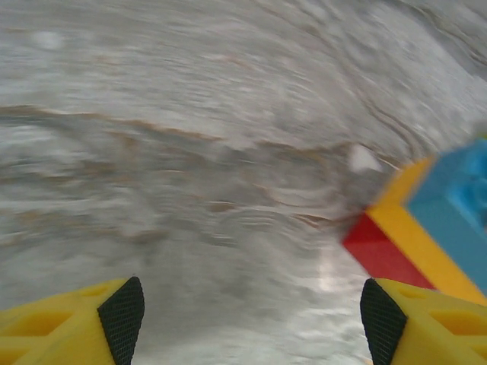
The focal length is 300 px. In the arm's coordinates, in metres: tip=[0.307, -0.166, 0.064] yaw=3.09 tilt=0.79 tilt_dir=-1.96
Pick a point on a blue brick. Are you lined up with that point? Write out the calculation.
Blue brick: at (449, 204)
Spot straight below the gripper: (217, 287)
Gap right in the picture ≈ 0.059 m
Gap up in the picture ≈ 0.028 m
Picture right, in the arm's axes = (cos(yaw), sin(yaw)) = (cos(3.09), sin(3.09)) = (-0.999, 0.052)
Picture up, in the arm's axes = (-sin(yaw), cos(yaw)) = (-0.052, -0.999)
Move = gap right × picture right + gap up × picture up = 0.059 × (-0.999, 0.052) + 0.028 × (-0.052, -0.999) = (-0.060, -0.025) m
Goal = tip + move = (0.307, -0.166) + (-0.060, -0.025) = (0.247, -0.191) m
Length of the move = √((-0.060)² + (-0.025)²) = 0.065 m
Lined up (within 0.02 m)? 0.065 ≥ 0.02, so no
